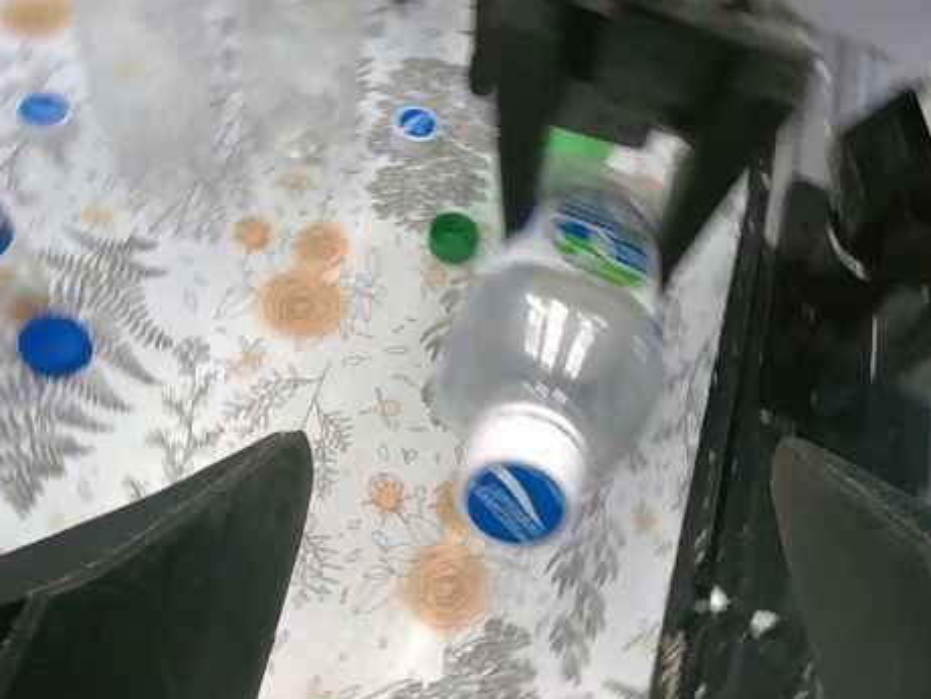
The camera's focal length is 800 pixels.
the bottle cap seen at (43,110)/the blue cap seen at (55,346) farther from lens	The bottle cap.
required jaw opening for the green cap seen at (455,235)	3 cm.
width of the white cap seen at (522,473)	3 cm.
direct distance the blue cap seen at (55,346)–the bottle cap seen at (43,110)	15 cm.
